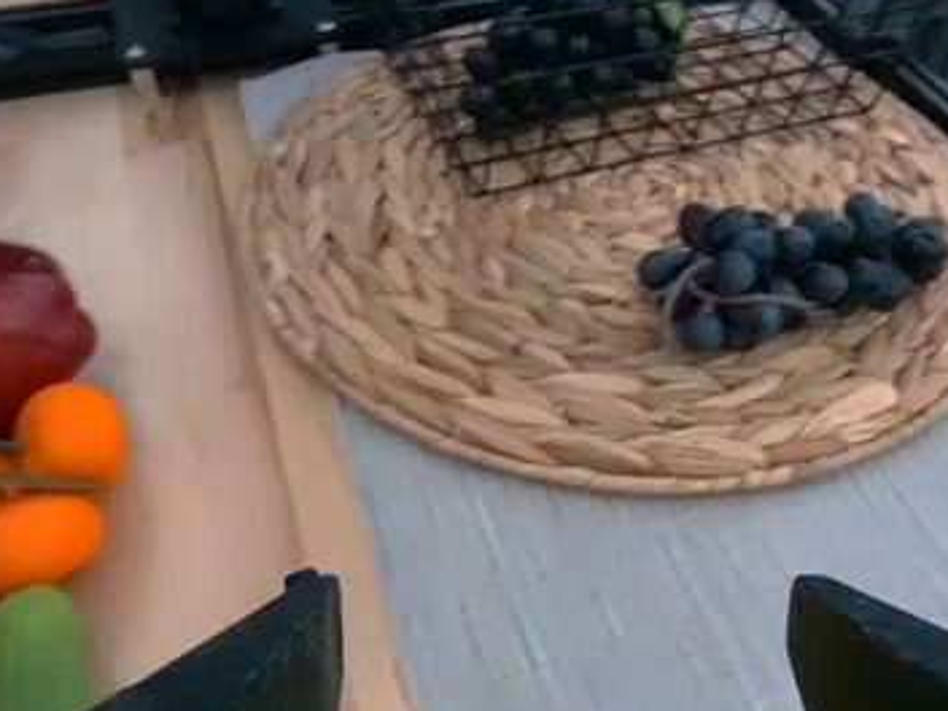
Relative to the cucumber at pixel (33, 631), is a rightward gripper move in the camera view a move away from or toward it? -> away from
From the camera's view, which side of the gripper is the cucumber on, left or right? -> left
